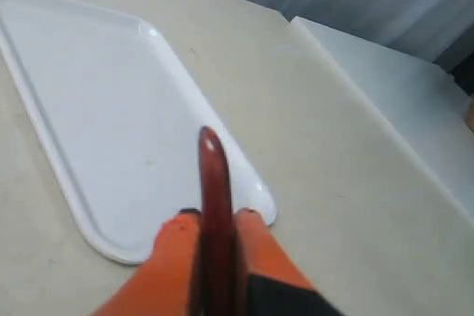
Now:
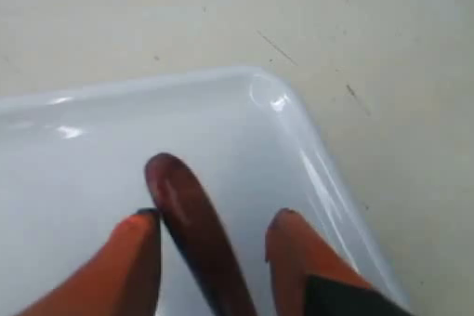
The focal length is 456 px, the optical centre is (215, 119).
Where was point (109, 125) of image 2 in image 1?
[70, 17]
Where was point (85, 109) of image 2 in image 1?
[59, 7]
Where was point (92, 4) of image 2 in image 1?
out of view
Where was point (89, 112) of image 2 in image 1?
[61, 9]
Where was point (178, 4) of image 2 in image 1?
out of view
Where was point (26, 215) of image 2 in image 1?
[37, 31]
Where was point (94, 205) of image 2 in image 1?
[66, 39]
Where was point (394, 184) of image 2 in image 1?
[214, 88]
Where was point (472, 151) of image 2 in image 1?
[257, 93]
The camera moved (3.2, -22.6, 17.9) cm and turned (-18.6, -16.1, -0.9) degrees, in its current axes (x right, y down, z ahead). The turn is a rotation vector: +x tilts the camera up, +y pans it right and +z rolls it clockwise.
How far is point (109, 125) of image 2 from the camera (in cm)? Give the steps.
In image 1: (70, 17)
Lens distortion: small
Without the rotation = (70, 17) rotated by (18.6, 16.1, 0.9) degrees = (197, -149)
Parallax in y = -149 - 125 = -274 px
Pixels from centre = -149 - 119 = -268 px
Depth = (focal length * move down - pixels from centre * move ahead) / parallax = (456 * (-22.6) - (-268) * 17.9) / (-274) = (-10305.6 - (-4797.2)) / (-274) = -5508.4 / (-274) = 20.1 cm
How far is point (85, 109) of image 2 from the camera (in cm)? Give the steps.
In image 1: (59, 7)
Lens distortion: small
Without the rotation = (59, 7) rotated by (18.6, 16.1, 0.9) degrees = (185, -160)
Parallax in y = -160 - 109 = -269 px
Pixels from centre = -160 - 119 = -279 px
Depth = (focal length * move down - pixels from centre * move ahead) / parallax = (456 * (-22.6) - (-279) * 17.9) / (-269) = (-10305.6 - (-4994.1)) / (-269) = -5311.5 / (-269) = 19.7 cm
